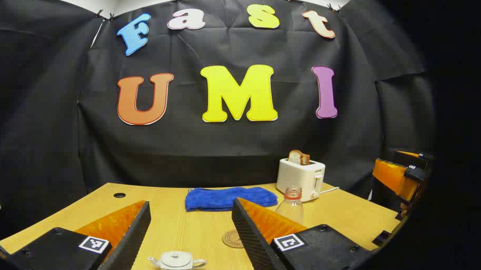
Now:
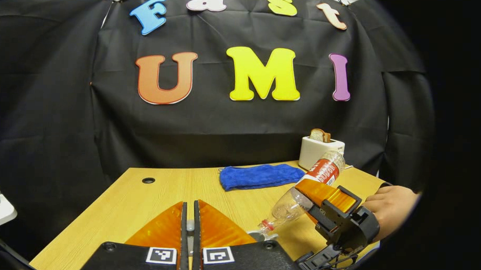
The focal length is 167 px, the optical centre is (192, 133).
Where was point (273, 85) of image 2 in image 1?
[247, 105]
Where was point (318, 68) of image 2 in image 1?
[300, 83]
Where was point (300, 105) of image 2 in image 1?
[279, 126]
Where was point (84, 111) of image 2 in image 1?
[70, 127]
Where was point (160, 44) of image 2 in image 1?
[141, 64]
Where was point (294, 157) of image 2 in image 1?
[272, 180]
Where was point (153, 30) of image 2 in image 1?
[136, 50]
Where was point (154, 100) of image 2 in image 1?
[131, 121]
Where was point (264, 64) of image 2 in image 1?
[239, 83]
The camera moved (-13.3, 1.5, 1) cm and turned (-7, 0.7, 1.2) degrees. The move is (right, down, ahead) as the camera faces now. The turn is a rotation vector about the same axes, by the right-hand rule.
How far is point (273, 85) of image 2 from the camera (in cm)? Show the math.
In image 1: (247, 105)
Lens distortion: too large to triangulate
Estimated depth ≈ 67.5 cm
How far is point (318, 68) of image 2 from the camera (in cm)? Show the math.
In image 1: (300, 83)
Lens distortion: too large to triangulate
Estimated depth ≈ 61.3 cm
